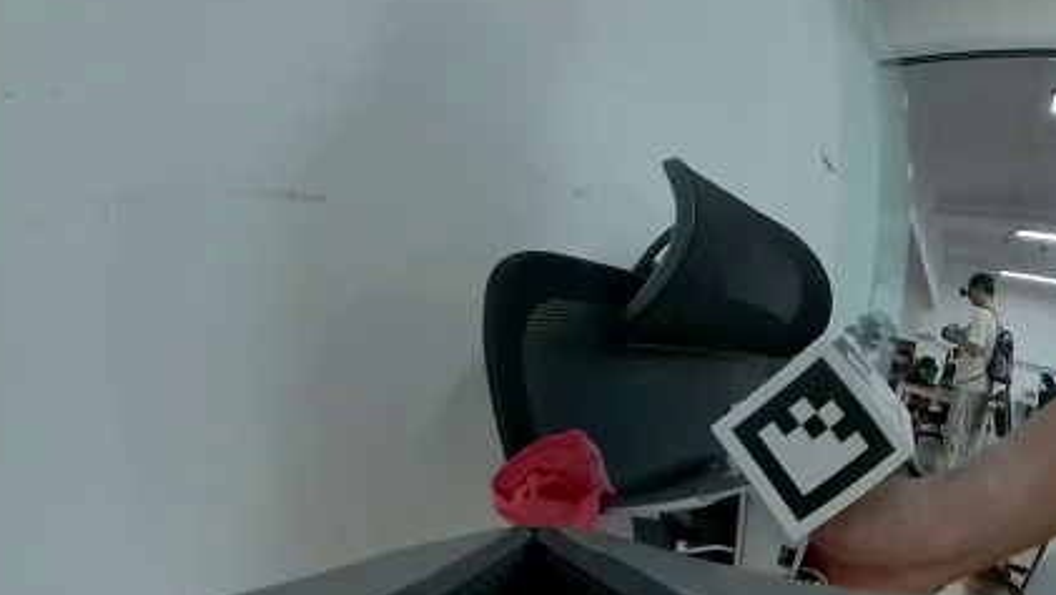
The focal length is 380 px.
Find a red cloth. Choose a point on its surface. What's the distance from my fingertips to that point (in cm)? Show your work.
Where the fingertips would meet: pixel (556, 517), depth: about 11.0 cm
Red cloth: pixel (550, 485), depth: about 22.9 cm
Ahead = object depth - fingertip depth = 22.9 - 11.0 = 11.9 cm
Right of the fingertips: about 0.4 cm
Down from the fingertips: about 3.6 cm
Distance = sqrt(ahead^2 + right^2 + down^2) = sqrt(11.9^2 + 0.4^2 + 3.6^2) = 12.4 cm
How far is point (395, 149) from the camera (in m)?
0.291
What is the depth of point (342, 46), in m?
0.250
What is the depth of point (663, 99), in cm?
43.8
